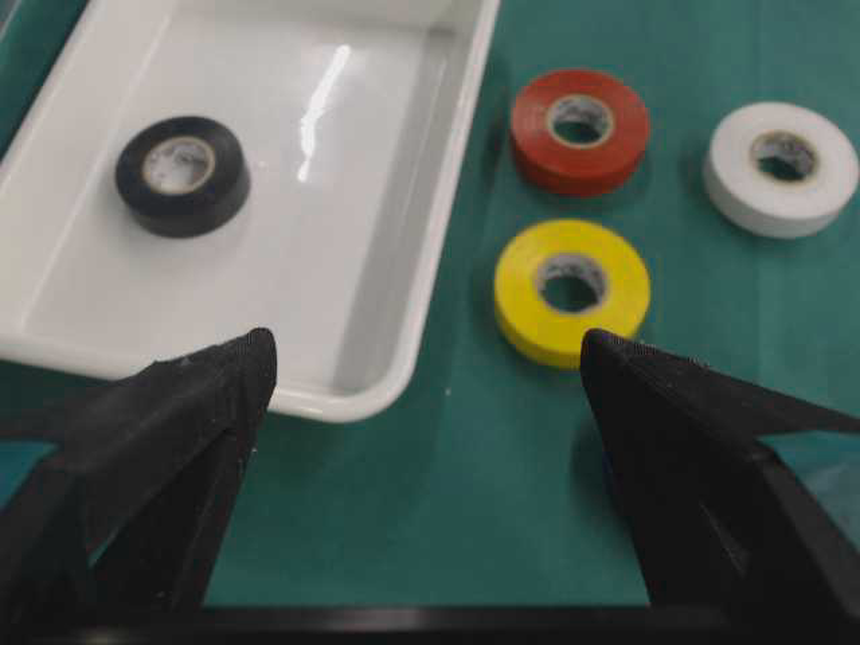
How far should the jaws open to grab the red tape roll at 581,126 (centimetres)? The span of the red tape roll at 581,126 from edge to edge is 7.3 centimetres.
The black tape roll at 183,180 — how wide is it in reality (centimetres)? Width-wise, the black tape roll at 183,180 comes in at 6.4 centimetres.
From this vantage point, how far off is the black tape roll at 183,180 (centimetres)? The z-distance from the camera to the black tape roll at 183,180 is 45.5 centimetres.
